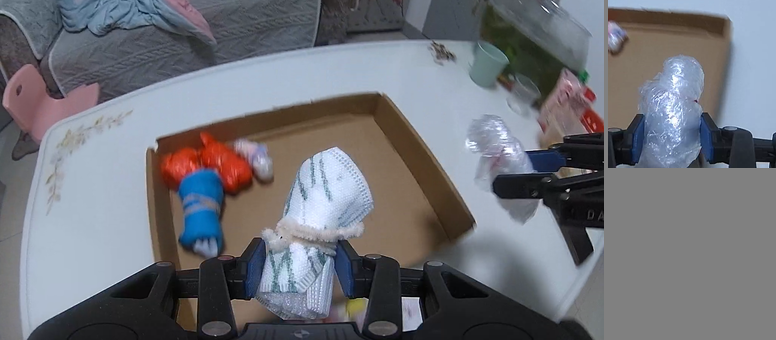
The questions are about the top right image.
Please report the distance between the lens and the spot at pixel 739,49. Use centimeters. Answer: approx. 38.3 centimeters
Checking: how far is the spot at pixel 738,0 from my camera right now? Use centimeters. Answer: approx. 46.3 centimeters
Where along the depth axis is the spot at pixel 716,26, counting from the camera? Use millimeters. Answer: approx. 379 millimeters
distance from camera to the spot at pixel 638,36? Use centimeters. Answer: approx. 41.2 centimeters
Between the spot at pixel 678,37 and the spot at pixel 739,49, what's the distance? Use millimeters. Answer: approx. 106 millimeters
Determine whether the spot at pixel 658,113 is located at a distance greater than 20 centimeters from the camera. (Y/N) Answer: N
